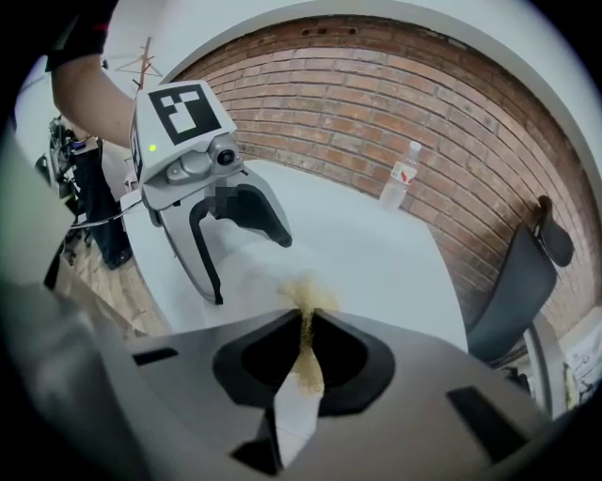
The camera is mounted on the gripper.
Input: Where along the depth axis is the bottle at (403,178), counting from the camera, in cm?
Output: 34.8 cm
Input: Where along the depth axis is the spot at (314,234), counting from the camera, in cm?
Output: 26.9 cm
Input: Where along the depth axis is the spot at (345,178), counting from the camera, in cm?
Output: 52.3 cm
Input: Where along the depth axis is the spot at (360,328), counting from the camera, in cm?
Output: 7.1 cm
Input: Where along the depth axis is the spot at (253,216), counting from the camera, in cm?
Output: 18.4 cm
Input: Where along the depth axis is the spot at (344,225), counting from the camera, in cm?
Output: 31.0 cm
